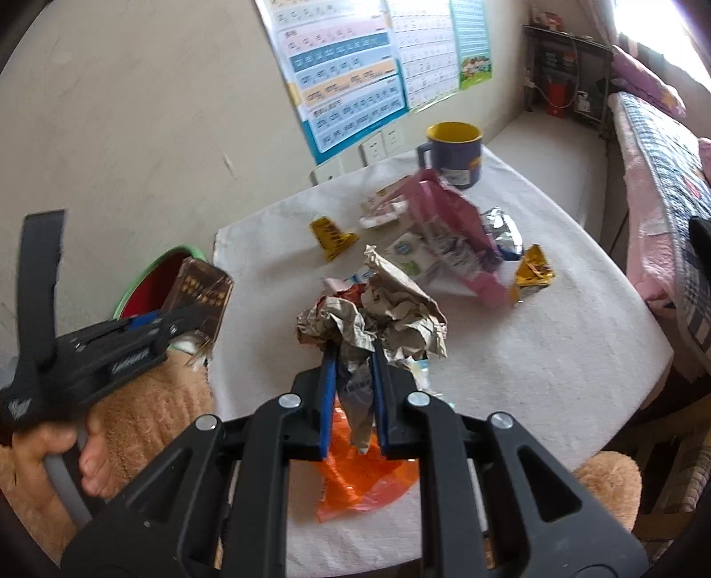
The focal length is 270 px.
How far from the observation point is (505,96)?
3.865 feet

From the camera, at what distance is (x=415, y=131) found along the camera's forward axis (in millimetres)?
824

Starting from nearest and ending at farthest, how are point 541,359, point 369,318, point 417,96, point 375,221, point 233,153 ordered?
point 369,318 → point 541,359 → point 375,221 → point 233,153 → point 417,96

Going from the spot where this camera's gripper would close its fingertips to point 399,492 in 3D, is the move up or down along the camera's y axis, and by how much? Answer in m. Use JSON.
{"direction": "down", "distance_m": 0.136}

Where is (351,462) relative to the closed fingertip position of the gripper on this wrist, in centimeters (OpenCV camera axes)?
(-0.2, 10.6, 5.0)

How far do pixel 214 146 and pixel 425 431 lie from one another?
1.842 feet

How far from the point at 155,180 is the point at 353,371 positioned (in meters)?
0.509

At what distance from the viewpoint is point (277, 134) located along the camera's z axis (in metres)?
0.522

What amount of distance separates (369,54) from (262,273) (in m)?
0.636

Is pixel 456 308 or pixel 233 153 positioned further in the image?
pixel 233 153

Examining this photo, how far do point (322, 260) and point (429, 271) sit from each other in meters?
0.147

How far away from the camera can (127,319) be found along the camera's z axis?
166 millimetres

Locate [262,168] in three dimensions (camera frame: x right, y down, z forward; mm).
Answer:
(-199, -243, 541)

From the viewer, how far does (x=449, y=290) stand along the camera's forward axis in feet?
0.942

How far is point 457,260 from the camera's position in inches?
9.74

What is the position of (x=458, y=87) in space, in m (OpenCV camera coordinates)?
(0.433, -0.788, 0.859)

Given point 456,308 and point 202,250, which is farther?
point 202,250

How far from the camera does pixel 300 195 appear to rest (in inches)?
18.29

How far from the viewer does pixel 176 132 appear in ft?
1.211

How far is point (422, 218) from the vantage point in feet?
0.881

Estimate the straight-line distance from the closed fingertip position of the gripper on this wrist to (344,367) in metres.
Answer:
0.017

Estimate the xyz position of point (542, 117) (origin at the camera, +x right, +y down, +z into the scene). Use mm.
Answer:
(1377, -1182, 1370)

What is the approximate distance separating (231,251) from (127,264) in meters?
0.253

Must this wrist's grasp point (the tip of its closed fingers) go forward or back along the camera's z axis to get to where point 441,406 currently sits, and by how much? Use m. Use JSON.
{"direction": "back", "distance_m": 0.057}

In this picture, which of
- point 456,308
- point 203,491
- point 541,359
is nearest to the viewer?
point 203,491

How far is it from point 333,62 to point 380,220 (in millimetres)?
472

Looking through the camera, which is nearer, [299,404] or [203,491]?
[203,491]
